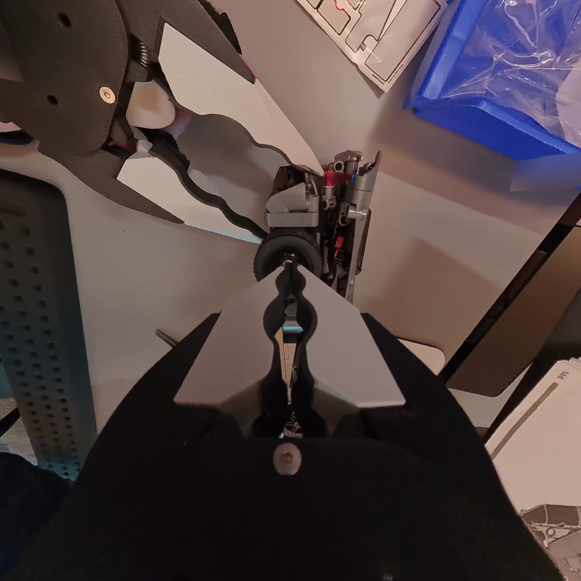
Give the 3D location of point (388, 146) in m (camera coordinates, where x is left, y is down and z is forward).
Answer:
(-0.092, -0.135, 0.227)

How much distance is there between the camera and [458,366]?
35.5 cm

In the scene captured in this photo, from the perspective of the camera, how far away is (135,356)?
1.139ft

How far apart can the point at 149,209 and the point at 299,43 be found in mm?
180

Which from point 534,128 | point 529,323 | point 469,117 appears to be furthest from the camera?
point 529,323

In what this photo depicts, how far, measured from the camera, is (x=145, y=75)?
11.0 centimetres

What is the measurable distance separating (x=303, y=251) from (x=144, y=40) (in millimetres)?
117

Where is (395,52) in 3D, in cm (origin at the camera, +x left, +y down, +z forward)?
(-8.4, -19.0, 19.5)

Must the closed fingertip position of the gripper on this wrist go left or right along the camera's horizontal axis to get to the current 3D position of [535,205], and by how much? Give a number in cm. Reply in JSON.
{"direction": "right", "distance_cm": 25.1}

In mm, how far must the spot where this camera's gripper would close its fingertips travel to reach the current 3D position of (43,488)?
284

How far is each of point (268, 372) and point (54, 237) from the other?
1.018 feet

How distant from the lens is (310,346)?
8.0 cm

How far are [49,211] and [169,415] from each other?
0.296m

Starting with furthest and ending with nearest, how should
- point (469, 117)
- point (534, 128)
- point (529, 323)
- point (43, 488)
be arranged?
1. point (529, 323)
2. point (43, 488)
3. point (469, 117)
4. point (534, 128)

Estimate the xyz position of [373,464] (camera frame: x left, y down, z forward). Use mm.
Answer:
(-17, 35, 49)

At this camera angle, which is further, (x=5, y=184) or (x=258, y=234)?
(x=5, y=184)

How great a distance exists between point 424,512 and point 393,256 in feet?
0.868

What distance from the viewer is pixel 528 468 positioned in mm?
136

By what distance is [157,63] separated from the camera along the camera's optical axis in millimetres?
119

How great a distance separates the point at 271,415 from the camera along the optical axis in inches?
10.11

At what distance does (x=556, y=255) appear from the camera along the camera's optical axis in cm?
27.6

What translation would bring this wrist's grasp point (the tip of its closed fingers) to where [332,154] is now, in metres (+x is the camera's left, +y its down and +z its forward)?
(-0.039, -0.114, 0.078)

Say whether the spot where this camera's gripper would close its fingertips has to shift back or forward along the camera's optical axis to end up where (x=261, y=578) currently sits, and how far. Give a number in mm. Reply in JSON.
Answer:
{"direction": "back", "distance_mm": 116}

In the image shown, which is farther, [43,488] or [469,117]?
[43,488]

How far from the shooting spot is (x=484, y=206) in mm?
252

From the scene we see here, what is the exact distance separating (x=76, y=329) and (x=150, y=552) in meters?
0.378

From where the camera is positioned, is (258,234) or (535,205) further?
(535,205)
